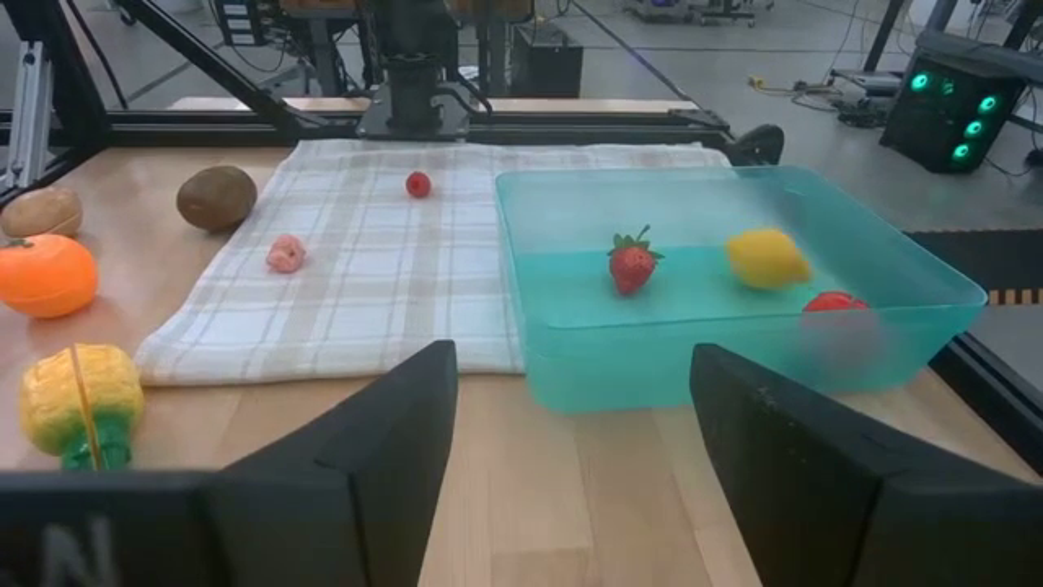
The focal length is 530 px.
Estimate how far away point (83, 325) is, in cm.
34.9
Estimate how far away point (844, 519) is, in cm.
6.3
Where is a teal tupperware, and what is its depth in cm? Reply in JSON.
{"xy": [607, 341], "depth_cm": 25.9}
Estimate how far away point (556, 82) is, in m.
2.402
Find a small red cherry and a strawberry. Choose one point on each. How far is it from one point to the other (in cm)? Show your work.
Small red cherry: at (418, 181), depth ≈ 49.7 cm
Strawberry: at (631, 263), depth ≈ 37.6 cm
Offset across the image ≈ 19.3 cm
Depth offset = 49.7 − 37.6 = 12.1 cm
Straight-line distance = √(offset across the image² + depth offset²) = √(19.3² + 12.1²) = 22.8 cm
